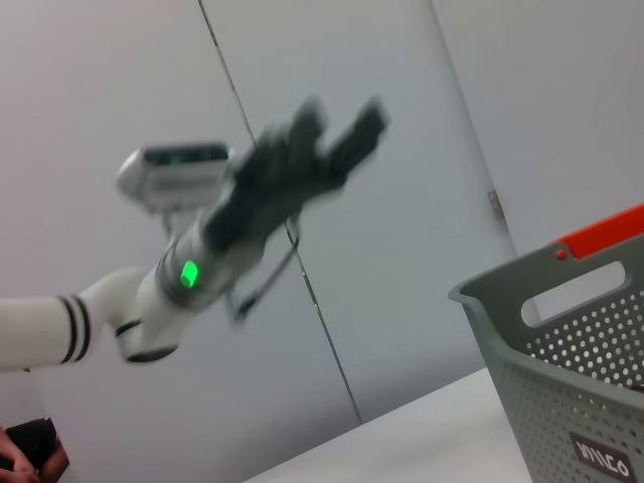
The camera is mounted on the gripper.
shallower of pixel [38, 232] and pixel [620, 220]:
pixel [620, 220]
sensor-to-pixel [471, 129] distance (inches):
34.2
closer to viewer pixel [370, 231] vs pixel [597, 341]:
pixel [597, 341]
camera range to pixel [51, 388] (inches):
34.0
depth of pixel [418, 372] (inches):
35.3
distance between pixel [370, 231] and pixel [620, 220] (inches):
14.7
